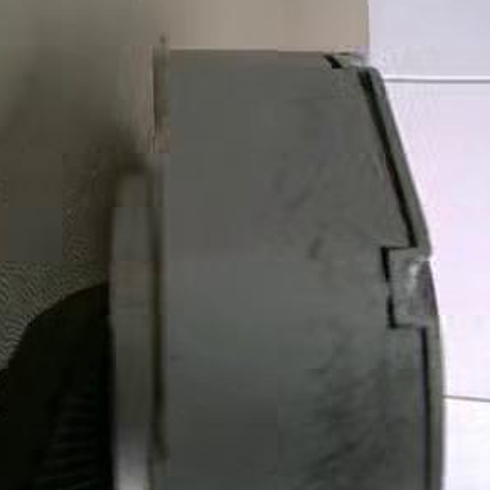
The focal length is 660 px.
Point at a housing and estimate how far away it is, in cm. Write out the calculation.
Position in the image: (260, 335)
Edge pixels: (118, 344), (438, 344)
Apparent size = 438 − 118 = 320 px
Actual size ≈ 3.6 cm
Depth = focal length × actual size ÷ apparent size = 660 × 3.6 ÷ 320 = 7.4 cm
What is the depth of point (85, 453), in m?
0.072
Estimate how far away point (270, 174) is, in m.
0.082
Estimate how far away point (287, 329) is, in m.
0.072
